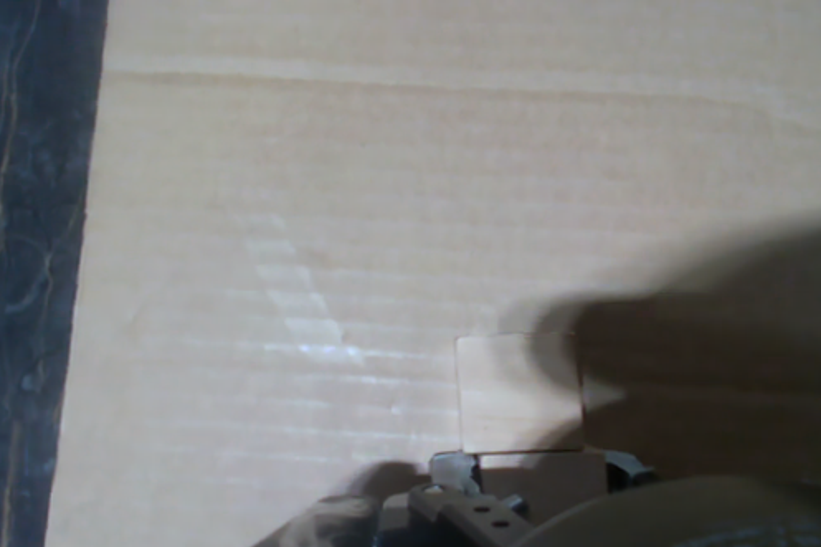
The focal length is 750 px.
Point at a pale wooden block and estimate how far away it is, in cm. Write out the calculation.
Location: (521, 395)
Edge pixels: (461, 395), (578, 390)
Apparent size = sqrt((578 - 461)^2 + (395 - 390)^2) = 117 px
Real size ≈ 3.2 cm
Distance from the camera = focal length * real size / apparent size = 750 * 3.2 / 117 = 20.5 cm
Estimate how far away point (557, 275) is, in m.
0.222
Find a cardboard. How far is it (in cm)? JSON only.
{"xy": [393, 172], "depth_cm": 22.9}
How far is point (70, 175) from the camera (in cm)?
23.8
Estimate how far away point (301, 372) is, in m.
0.223
